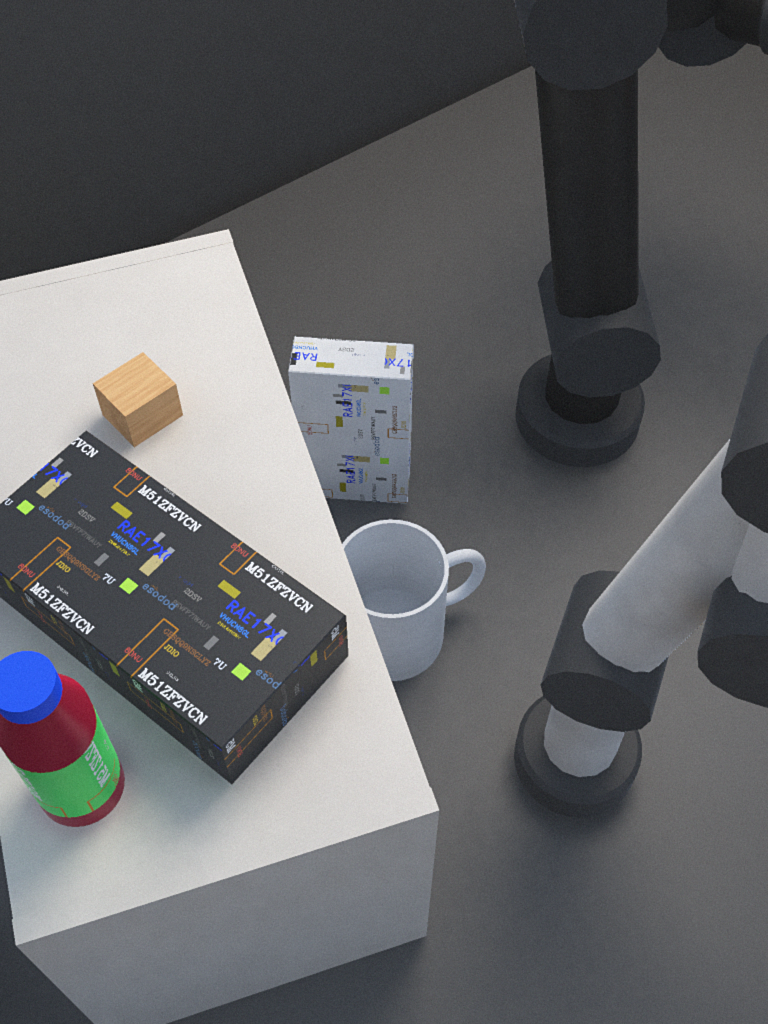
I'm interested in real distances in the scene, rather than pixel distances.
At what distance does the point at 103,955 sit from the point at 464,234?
80.9cm

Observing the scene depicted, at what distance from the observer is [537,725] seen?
0.898m

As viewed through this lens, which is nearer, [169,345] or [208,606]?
[208,606]

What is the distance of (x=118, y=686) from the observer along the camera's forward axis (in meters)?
0.663

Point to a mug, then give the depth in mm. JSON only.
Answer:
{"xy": [403, 584], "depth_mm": 989}

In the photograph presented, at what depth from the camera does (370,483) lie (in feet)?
3.372

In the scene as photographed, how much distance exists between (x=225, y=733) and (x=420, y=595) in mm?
398

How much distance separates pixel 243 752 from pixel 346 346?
389mm

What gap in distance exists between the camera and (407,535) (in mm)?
926

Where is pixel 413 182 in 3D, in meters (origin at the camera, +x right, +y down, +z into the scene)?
(0.031, -0.345, 1.273)

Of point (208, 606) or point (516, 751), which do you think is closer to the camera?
point (208, 606)

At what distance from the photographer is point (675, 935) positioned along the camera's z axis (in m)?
0.849

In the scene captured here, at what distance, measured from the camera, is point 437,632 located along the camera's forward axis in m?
0.930

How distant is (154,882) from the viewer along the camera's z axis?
0.618m

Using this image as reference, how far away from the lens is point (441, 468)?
1.070 meters

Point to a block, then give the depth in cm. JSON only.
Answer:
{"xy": [138, 399], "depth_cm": 75.1}

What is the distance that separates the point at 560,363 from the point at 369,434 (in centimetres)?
16.1

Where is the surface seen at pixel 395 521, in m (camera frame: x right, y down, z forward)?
(0.009, 0.007, 0.916)

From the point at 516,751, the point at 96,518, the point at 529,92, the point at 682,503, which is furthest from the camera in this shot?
the point at 529,92
